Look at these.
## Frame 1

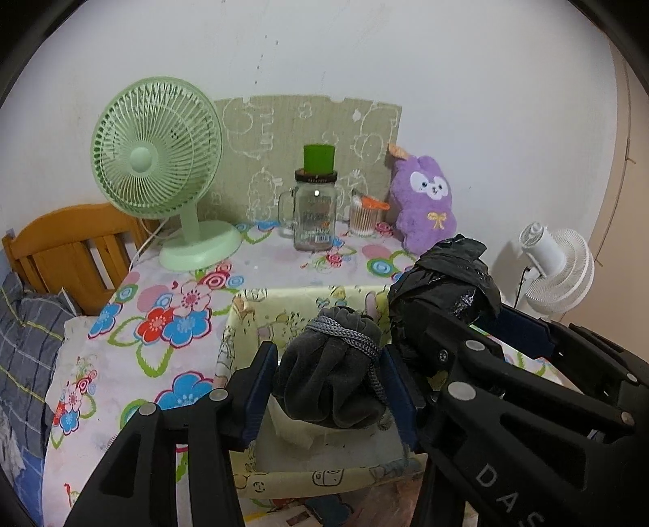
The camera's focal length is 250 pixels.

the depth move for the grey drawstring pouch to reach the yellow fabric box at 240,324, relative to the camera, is farther
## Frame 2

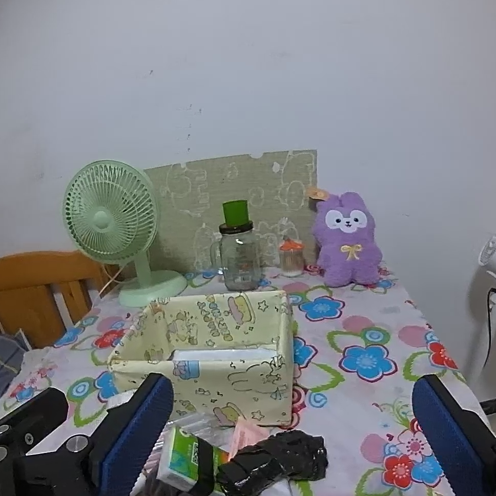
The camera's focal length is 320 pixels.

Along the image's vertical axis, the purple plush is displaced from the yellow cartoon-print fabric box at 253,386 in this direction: up.
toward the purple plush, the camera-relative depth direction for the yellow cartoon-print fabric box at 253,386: farther
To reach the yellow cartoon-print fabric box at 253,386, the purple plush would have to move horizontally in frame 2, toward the left.
